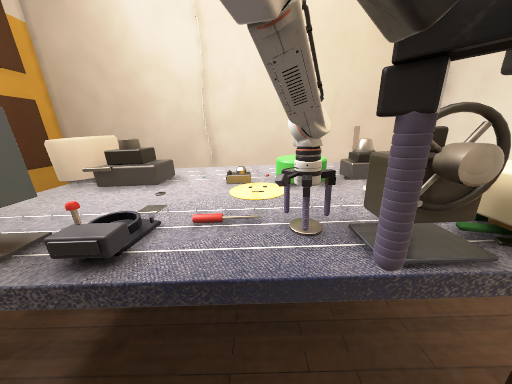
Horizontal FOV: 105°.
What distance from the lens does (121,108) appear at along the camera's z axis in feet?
5.844

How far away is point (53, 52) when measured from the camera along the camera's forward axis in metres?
1.650

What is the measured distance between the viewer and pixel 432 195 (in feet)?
1.235

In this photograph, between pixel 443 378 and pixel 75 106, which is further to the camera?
pixel 75 106

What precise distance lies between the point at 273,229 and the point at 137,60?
1974 mm

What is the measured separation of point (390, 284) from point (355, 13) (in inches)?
81.92

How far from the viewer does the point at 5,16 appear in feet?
4.767

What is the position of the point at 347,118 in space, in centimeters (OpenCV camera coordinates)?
(84.7, -68.0, 180.6)

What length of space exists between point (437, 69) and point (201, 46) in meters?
1.989

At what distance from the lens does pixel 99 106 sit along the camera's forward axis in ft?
5.828

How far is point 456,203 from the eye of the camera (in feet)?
1.213

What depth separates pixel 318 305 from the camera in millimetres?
1171

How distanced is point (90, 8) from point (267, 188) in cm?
210.2

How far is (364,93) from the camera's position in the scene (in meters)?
1.743

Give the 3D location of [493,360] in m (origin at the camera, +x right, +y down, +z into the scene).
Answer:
(1.057, 0.750, 0.868)

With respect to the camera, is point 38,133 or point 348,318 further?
point 38,133

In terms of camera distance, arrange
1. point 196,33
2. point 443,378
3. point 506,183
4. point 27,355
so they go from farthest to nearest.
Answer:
point 196,33
point 27,355
point 443,378
point 506,183

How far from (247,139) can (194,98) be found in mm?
592

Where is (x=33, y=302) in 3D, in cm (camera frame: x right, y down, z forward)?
(-43.4, 21.5, 38.0)

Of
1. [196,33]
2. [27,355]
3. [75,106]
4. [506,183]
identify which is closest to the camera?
[506,183]

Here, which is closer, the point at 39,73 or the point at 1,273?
the point at 1,273

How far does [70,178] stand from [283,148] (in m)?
1.584

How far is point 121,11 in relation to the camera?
5.134 ft
